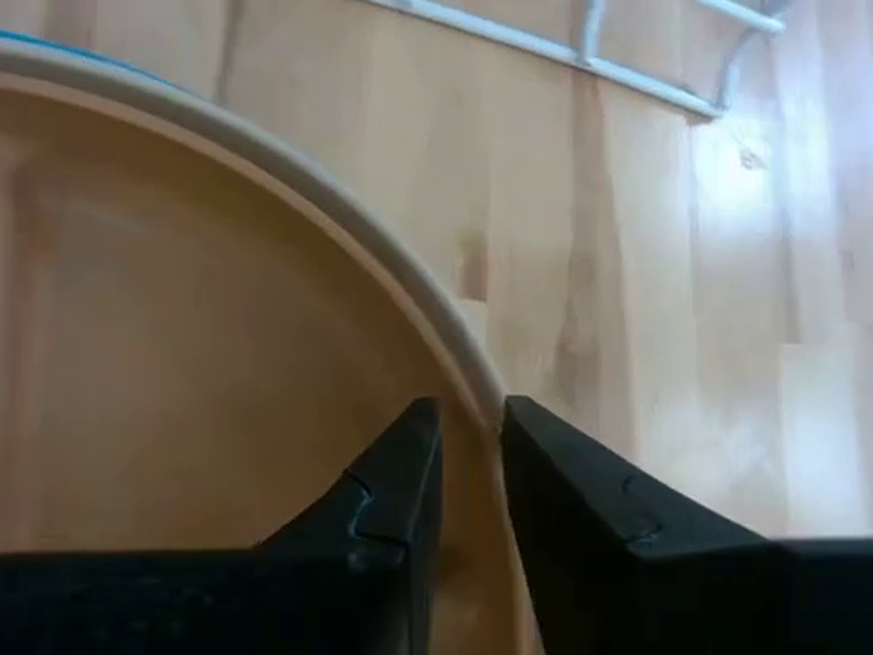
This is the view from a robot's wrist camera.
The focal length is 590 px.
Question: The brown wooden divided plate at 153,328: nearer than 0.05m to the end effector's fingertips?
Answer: No.

